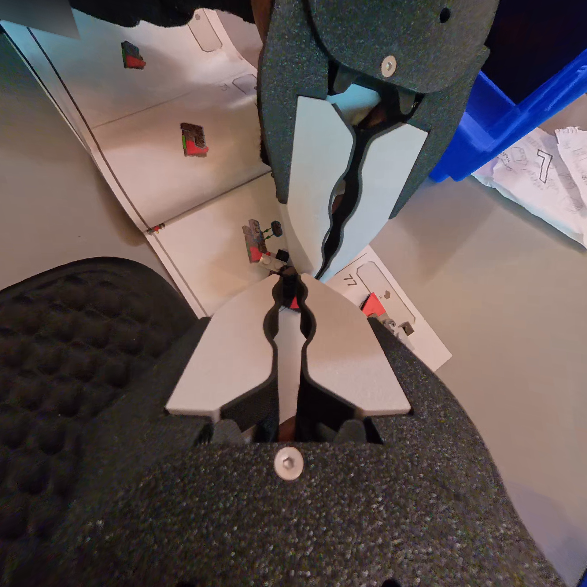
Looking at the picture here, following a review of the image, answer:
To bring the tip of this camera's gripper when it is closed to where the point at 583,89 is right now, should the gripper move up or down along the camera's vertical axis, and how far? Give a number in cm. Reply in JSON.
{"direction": "up", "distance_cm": 8.5}

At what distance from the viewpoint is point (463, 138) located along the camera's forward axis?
15.2 cm

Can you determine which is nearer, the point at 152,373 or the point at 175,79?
the point at 152,373

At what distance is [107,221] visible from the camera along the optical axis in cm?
15.3

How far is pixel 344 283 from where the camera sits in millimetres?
171

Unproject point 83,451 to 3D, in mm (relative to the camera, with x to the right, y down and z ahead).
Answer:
(-96, 72, 113)

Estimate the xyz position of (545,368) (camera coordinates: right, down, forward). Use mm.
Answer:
(187, 56, 183)

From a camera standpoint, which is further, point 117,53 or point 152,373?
point 117,53

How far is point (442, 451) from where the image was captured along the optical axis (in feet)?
0.18

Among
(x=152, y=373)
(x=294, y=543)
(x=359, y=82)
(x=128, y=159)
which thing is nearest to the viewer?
(x=294, y=543)

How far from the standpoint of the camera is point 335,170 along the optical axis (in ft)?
0.36

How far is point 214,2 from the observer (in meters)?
0.12

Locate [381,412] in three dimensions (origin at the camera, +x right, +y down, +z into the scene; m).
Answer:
(0.023, 0.031, 0.063)

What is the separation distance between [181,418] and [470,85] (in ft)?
0.53

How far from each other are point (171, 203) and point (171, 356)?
11.2 cm

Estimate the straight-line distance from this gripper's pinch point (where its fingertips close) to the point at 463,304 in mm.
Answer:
135

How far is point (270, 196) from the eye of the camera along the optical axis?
17.5 cm

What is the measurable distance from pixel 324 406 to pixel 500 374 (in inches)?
6.94

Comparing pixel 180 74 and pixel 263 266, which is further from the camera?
pixel 180 74

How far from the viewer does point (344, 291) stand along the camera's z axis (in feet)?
0.56

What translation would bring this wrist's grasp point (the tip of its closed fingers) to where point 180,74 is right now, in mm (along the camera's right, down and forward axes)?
(-82, -152, 38)

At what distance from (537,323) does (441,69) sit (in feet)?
0.65

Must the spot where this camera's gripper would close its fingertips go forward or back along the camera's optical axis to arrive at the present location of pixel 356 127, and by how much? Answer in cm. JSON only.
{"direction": "back", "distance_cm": 2.5}

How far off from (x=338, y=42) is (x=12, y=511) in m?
0.22

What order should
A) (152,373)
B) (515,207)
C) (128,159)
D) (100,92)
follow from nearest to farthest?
(152,373)
(128,159)
(100,92)
(515,207)

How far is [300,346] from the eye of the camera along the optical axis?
157 millimetres

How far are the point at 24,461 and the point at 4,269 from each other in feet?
0.34
